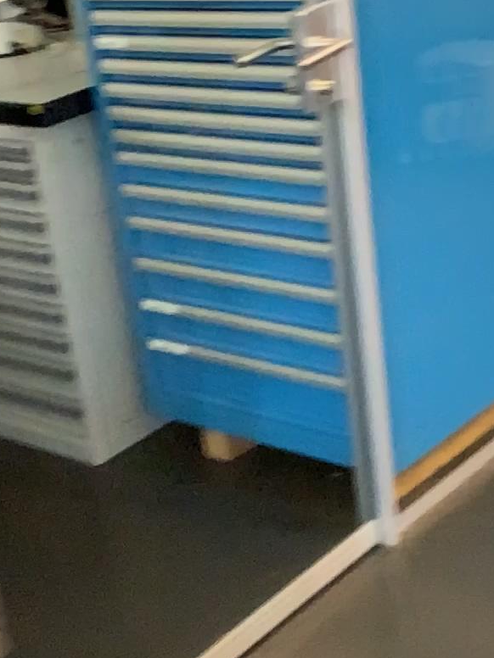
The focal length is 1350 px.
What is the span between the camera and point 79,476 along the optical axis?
3.25 m

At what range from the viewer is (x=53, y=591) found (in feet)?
9.17

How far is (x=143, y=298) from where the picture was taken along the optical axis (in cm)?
324

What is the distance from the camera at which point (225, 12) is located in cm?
272

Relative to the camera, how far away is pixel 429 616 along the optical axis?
2551mm

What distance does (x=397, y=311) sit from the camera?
9.00 feet

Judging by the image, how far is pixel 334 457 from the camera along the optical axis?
9.95 ft

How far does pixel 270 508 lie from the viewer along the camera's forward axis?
9.87ft
